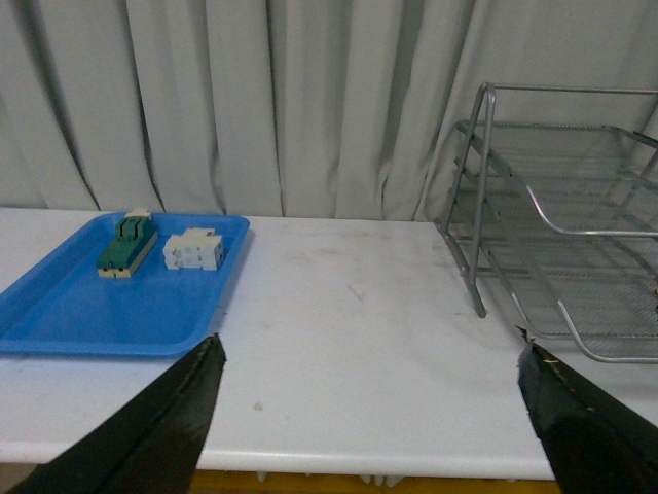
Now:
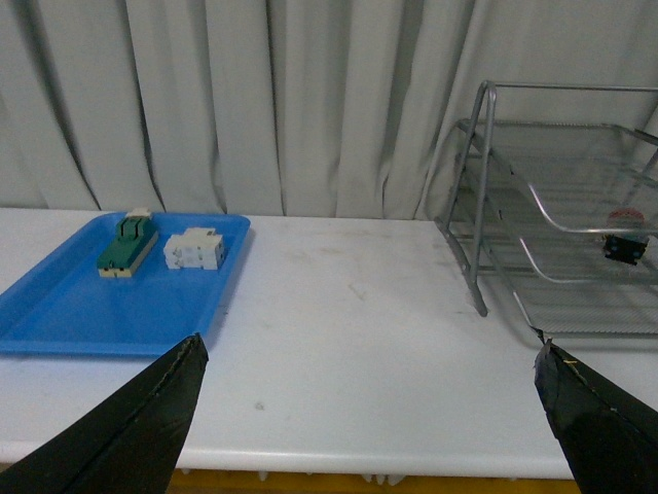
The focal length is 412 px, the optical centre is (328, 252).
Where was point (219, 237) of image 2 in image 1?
[218, 237]
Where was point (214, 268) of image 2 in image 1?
[213, 268]
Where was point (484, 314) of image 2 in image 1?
[483, 315]
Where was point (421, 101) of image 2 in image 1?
[420, 102]
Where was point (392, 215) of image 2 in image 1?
[391, 216]
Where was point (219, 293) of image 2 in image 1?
[218, 294]
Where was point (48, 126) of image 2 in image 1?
[48, 126]
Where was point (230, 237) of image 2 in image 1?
[230, 237]
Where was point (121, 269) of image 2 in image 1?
[121, 269]
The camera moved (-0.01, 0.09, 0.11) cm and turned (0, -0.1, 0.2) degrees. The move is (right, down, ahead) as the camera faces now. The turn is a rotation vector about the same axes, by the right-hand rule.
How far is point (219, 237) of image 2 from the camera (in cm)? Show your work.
In image 1: (218, 237)
Lens distortion: small
Corrected for the turn = (218, 237) rotated by (0, 0.1, -0.2) degrees = (219, 237)
Parallax in x = 219 - 219 = 0 px, too small to triangulate
Depth ≈ 62.0 cm
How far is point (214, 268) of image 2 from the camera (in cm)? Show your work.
In image 1: (213, 268)
Lens distortion: small
Corrected for the turn = (213, 268) rotated by (0, 0.1, -0.2) degrees = (214, 268)
Parallax in x = 214 - 214 = 0 px, too small to triangulate
Depth ≈ 60.9 cm
